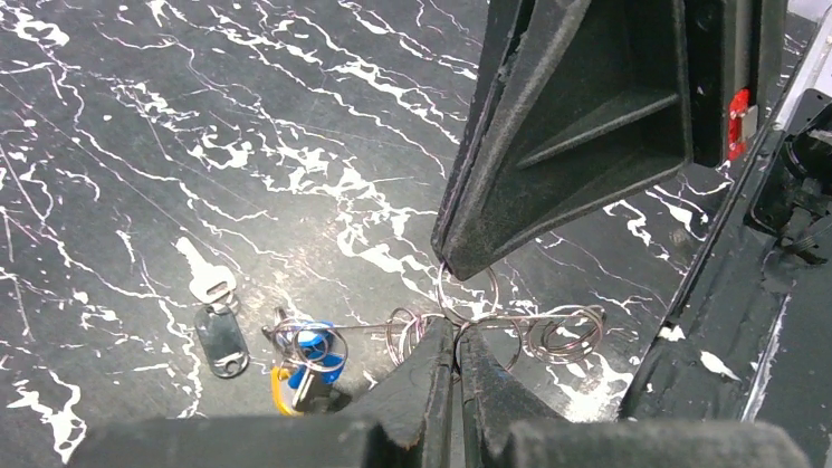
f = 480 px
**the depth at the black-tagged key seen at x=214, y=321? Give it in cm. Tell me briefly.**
29.2 cm or so.

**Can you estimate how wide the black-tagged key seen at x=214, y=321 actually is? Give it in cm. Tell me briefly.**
Maybe 2.3 cm.

